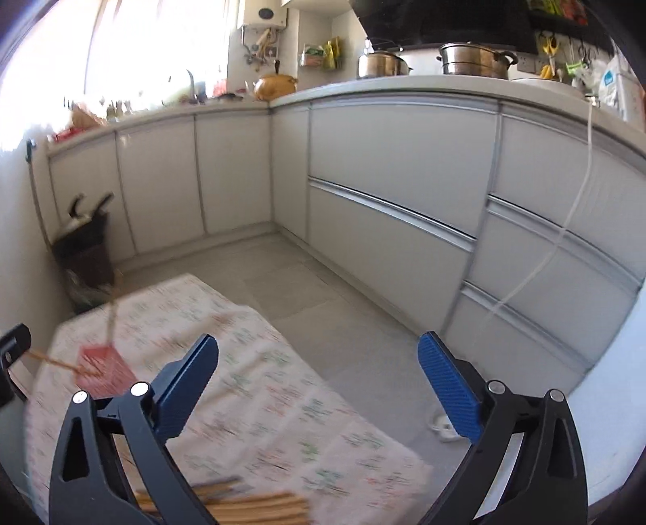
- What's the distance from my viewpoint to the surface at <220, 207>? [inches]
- about 47 in
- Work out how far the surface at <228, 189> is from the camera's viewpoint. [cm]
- about 117 cm
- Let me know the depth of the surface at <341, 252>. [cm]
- about 95 cm
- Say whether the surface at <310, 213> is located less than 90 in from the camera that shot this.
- yes
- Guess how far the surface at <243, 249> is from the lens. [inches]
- about 51 in
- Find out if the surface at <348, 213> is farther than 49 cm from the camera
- yes
